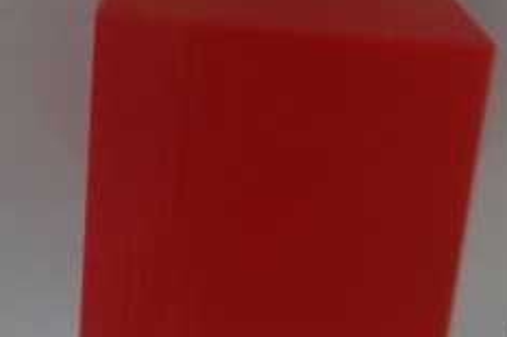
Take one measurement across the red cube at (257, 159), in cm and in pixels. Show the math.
True size: about 4.7 cm
Edges: (90, 146), (470, 177)
Size in the image = sqrt((470 - 90)^2 + (177 - 146)^2) = 381 px
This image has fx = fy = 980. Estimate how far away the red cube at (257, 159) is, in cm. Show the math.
Distance = focal length * true size / size in the image = 980 * 4.7 / 381 = 12.1 cm
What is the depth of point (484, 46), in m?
0.12
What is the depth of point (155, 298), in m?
0.13
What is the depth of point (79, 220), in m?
0.18
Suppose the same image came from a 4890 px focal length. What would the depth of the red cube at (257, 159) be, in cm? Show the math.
Distance = focal length * true size / size in the image = 4890 * 4.7 / 381 = 60.3 cm
